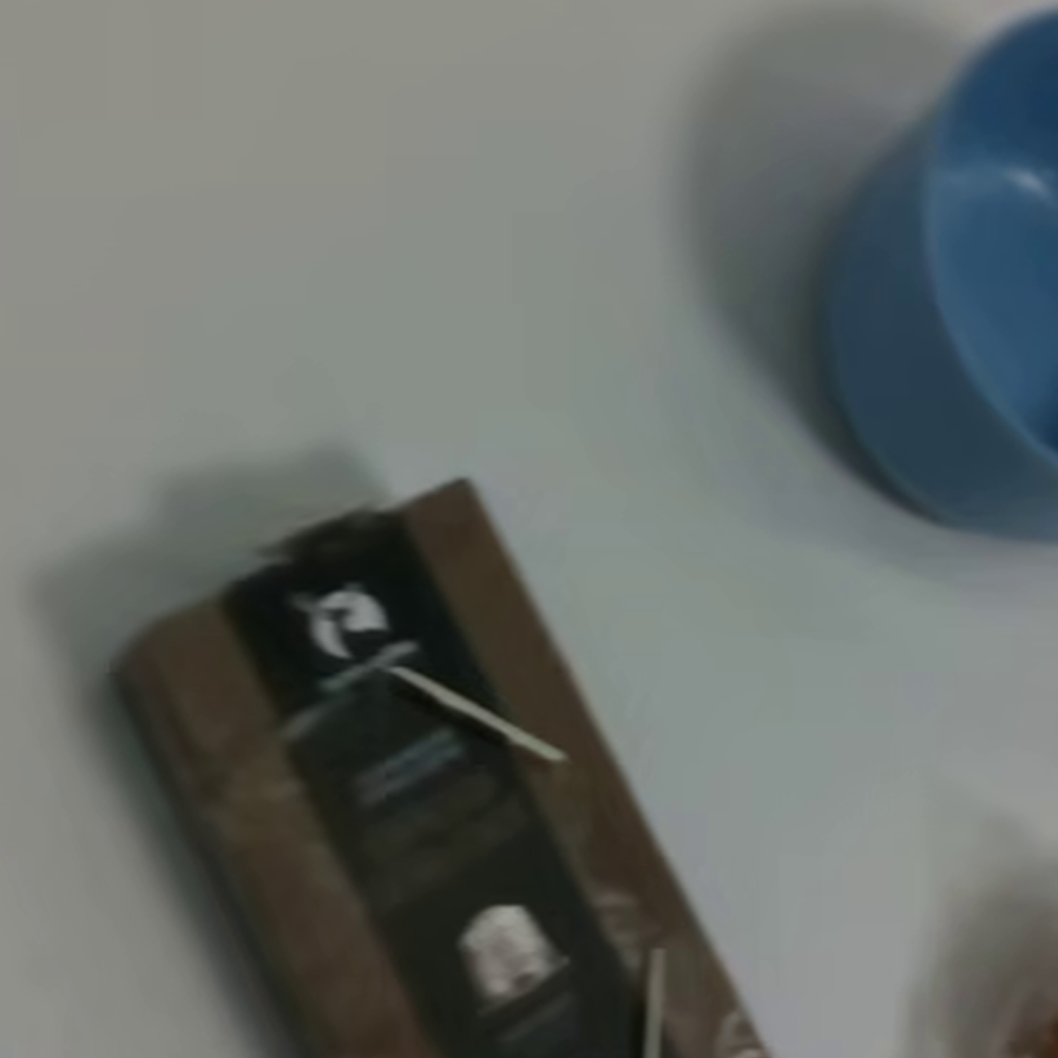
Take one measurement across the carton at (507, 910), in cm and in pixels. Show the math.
True size ≈ 6.8 cm
Edges: (288, 1024), (650, 836)
Apparent size = √((650 − 288)² + (1024 − 836)²) = 408 px
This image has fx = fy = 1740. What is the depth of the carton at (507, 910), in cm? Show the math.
Depth = focal length × true size / apparent size = 1740 × 6.8 / 408 = 29.0 cm
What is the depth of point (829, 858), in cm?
35.1
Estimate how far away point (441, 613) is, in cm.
29.6
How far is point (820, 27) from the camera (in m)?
0.41
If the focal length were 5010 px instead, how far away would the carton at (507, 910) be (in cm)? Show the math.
Depth = focal length × true size / apparent size = 5010 × 6.8 / 408 = 83.5 cm
